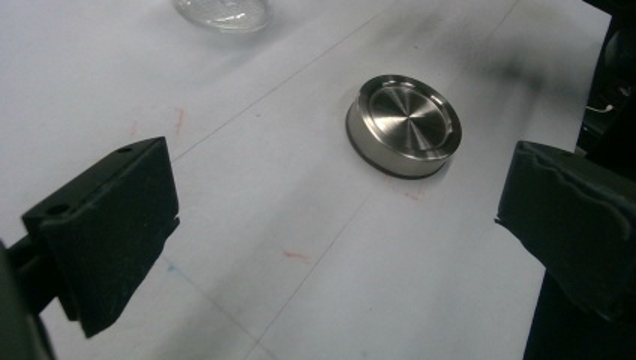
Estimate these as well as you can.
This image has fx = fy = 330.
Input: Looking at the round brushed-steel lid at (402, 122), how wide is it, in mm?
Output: roughly 68 millimetres
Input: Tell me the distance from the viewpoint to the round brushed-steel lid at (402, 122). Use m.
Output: roughly 0.205 metres
